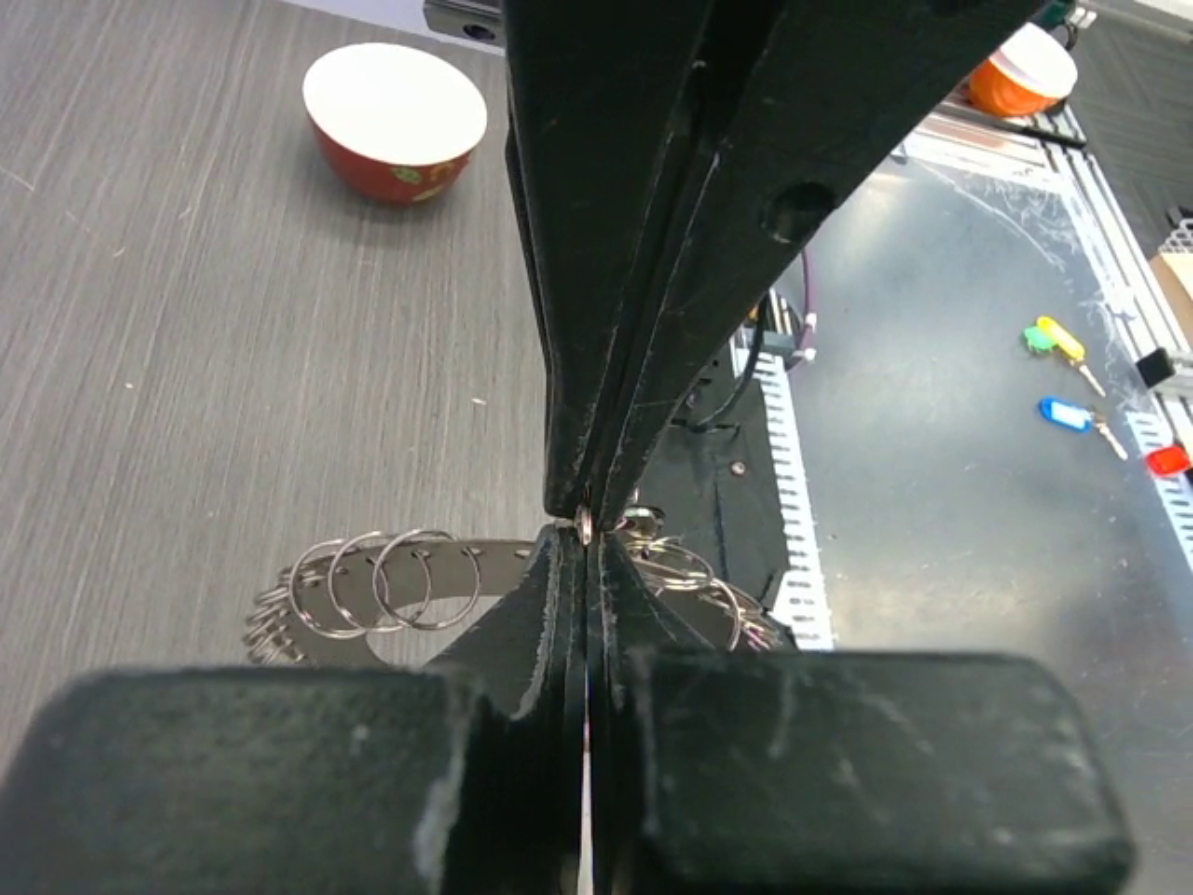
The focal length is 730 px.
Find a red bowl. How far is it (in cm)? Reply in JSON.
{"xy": [399, 120], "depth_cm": 51.0}
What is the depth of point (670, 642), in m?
0.086
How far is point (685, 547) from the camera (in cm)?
44.6
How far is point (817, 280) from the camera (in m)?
0.600
